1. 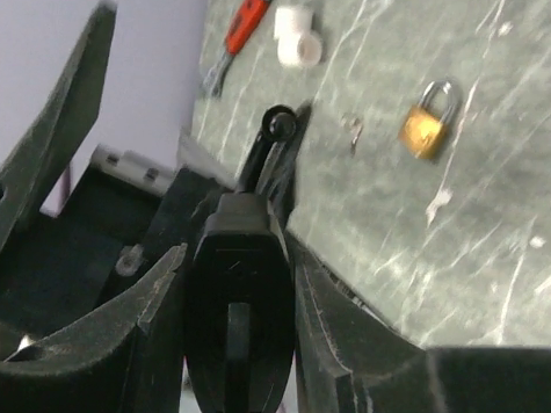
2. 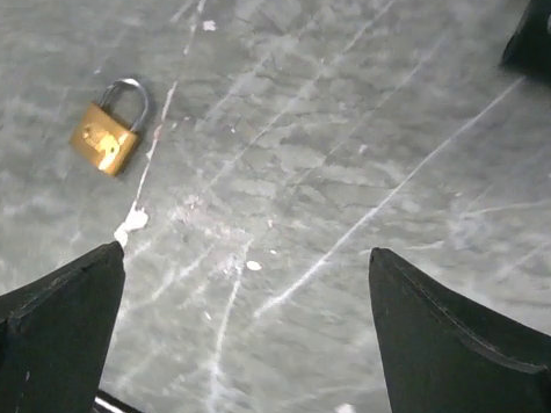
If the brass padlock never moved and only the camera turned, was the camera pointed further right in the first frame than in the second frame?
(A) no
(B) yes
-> A
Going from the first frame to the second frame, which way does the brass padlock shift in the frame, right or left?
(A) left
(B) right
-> A
